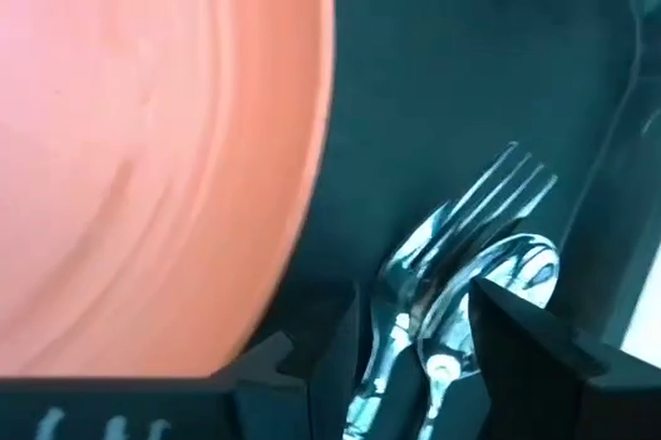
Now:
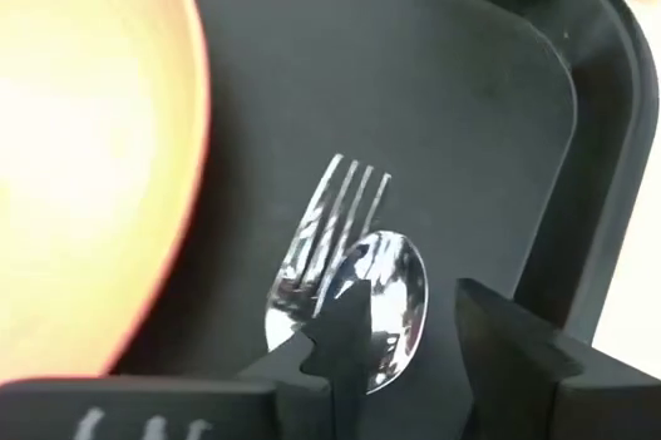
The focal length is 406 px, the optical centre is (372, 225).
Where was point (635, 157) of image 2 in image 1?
out of view
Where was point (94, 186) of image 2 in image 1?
[84, 78]
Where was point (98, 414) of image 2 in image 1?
on the gripper
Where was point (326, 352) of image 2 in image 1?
on the gripper
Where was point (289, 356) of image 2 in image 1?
on the gripper
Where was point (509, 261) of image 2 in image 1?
[561, 214]
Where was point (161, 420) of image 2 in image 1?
on the gripper
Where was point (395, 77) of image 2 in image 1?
out of view
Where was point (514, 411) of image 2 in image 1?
on the gripper
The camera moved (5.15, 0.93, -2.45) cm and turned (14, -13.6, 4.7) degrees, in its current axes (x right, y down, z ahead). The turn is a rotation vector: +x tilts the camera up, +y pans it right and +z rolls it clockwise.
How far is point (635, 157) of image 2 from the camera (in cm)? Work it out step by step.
Same point in image 1: out of view, so can't triangulate
Depth ~ 14.2 cm
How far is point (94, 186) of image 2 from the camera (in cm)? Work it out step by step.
Same point in image 1: (84, 78)
Lens distortion: small
Corrected for the turn = (84, 78) rotated by (-14, 13.6, -4.7) degrees = (214, 210)
Disparity in x = 214 - 94 = 120 px
Pixels from centre = 214 - 372 = -158 px
Depth = (focal length * move right - pixels from centre * move ahead) / disparity = (406 * 5.15 - (-158) * (-2.45)) / 120 = (2090.9 - 387.1) / 120 = 1703.8 / 120 = 14.2 cm
